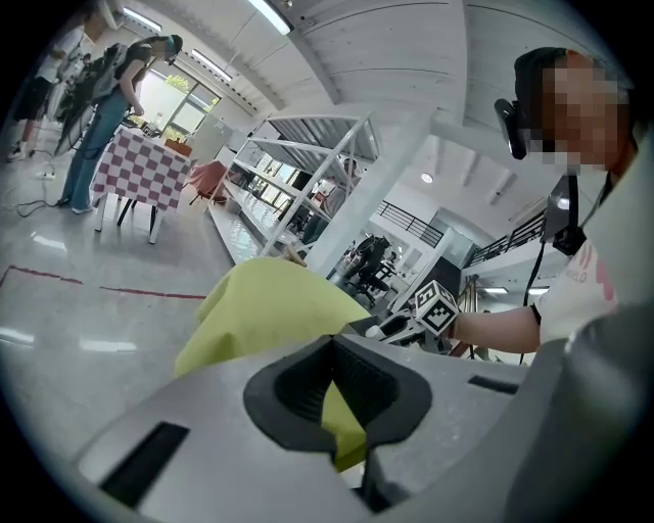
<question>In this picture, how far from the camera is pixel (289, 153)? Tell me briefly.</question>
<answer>Measured from the camera, pixel (289, 153) is 171.1 centimetres away.</answer>
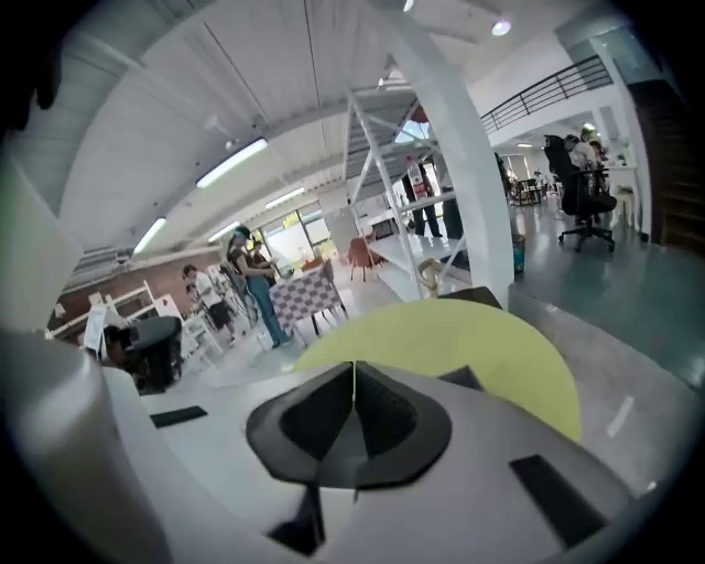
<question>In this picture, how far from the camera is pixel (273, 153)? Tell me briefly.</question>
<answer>Measured from the camera, pixel (273, 153) is 248.3 centimetres away.</answer>
